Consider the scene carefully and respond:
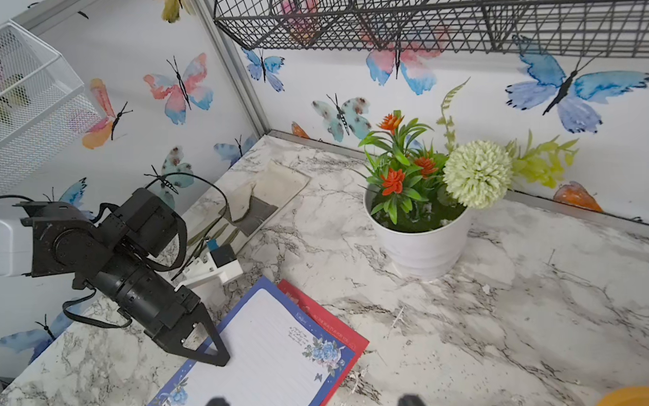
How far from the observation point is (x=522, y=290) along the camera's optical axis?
1.389 feet

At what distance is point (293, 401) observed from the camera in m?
0.403

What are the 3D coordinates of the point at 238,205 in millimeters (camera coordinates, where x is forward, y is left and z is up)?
(685, 175, -5)

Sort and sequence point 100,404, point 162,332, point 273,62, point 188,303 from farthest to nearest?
point 273,62, point 100,404, point 188,303, point 162,332

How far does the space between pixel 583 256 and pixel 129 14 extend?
792mm

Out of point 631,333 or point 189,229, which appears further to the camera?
point 189,229

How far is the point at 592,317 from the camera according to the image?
38.5 cm

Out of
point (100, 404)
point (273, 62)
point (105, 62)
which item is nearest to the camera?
point (100, 404)

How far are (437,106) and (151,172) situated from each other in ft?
1.895

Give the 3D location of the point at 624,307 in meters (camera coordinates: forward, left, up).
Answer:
(0.383, -0.317, -0.105)

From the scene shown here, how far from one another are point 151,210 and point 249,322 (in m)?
0.205

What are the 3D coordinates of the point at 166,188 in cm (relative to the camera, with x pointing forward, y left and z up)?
(75.8, 35.8, 2.9)

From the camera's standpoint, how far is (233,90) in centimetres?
81.8

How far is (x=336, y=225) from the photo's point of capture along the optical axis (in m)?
0.578

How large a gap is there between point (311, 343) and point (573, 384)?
28.1cm

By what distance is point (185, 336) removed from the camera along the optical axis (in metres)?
0.402

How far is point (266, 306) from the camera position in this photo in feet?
1.659

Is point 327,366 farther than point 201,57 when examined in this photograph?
No

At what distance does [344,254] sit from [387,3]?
0.321m

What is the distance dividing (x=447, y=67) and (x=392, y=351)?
0.359 meters

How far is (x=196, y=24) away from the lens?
0.717m

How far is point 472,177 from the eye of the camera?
0.345 m
